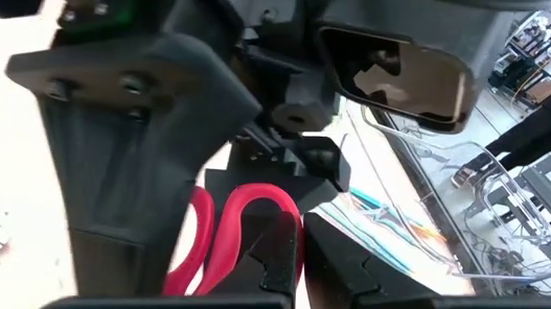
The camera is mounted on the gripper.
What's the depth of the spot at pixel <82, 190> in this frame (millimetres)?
approximately 83 millimetres

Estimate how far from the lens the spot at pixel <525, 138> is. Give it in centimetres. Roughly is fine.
approximately 246 centimetres

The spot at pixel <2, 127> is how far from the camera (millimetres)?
approximately 233 millimetres

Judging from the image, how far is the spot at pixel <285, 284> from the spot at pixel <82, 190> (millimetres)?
approximately 57 millimetres

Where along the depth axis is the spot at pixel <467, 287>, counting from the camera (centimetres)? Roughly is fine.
approximately 40 centimetres

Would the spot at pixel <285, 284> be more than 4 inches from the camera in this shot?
no

